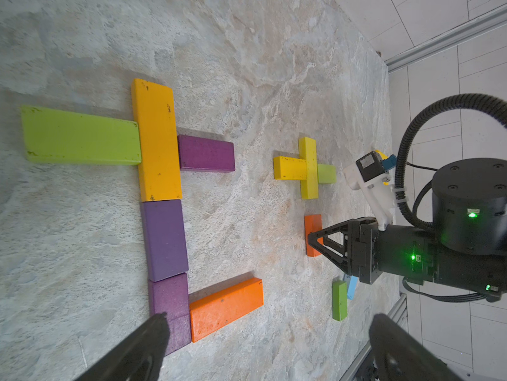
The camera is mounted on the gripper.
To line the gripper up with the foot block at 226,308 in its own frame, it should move 0.04 m left and 0.10 m down.
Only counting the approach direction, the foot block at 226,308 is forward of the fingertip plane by 0.08 m.
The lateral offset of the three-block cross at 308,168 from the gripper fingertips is 0.06 m right.
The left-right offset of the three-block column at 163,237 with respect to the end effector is 0.09 m left.
